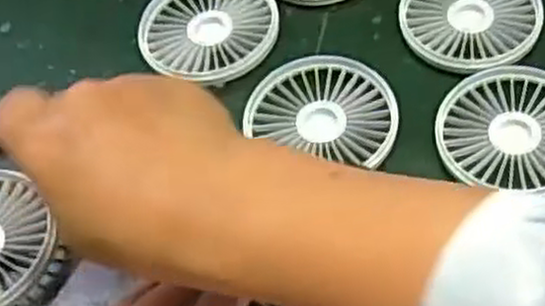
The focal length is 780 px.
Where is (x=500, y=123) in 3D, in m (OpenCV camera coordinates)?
(0.130, -0.017, 0.433)

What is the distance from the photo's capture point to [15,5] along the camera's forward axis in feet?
1.839

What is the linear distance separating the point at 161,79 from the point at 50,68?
0.702ft

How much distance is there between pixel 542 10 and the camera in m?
0.465

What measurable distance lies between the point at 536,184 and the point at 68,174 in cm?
24.3

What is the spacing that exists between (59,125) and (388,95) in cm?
20.8

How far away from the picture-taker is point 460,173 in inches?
16.41

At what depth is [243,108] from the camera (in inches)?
18.50

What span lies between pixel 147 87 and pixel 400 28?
0.207m

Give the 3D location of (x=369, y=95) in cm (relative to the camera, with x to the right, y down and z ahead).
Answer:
(5.8, -3.5, 46.3)

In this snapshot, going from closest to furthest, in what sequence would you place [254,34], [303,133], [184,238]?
[184,238] → [303,133] → [254,34]

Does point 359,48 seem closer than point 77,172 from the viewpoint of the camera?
No

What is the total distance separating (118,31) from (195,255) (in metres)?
0.282

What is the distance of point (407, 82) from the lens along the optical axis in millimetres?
462

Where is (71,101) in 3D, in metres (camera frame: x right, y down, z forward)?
(-0.078, -0.021, 0.321)

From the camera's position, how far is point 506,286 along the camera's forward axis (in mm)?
223

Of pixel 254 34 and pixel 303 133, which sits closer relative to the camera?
pixel 303 133

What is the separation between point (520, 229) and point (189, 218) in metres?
0.116

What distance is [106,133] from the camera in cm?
30.9

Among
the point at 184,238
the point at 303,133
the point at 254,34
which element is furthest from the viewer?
the point at 254,34

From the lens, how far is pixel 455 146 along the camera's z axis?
428 mm

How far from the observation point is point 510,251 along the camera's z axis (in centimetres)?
22.8
